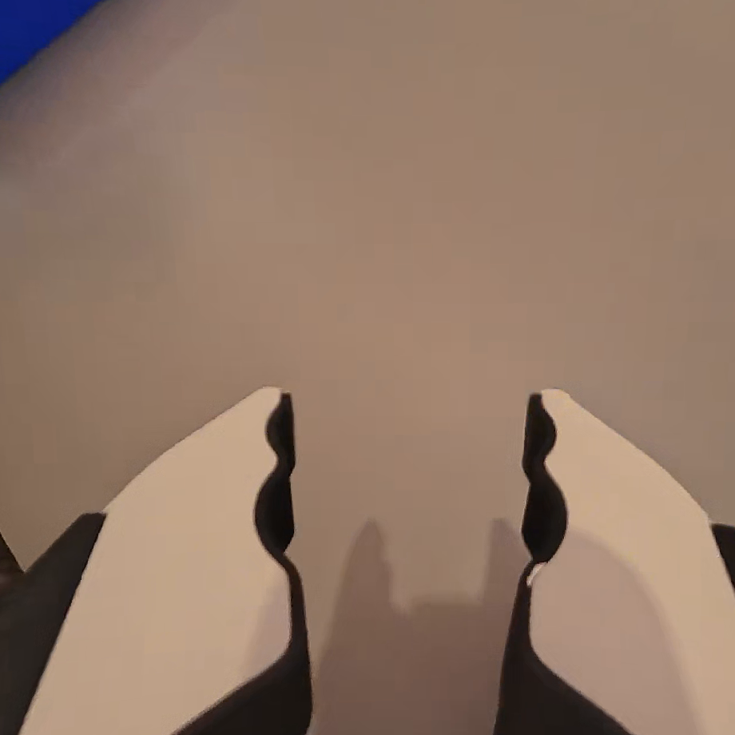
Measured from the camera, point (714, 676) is 6.4 centimetres away.
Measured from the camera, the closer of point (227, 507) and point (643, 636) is point (643, 636).
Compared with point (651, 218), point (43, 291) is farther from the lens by 12.0 centimetres.
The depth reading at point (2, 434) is 41.7 centimetres.
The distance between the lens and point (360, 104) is 44.5 centimetres.
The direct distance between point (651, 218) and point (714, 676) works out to 31.9 centimetres.
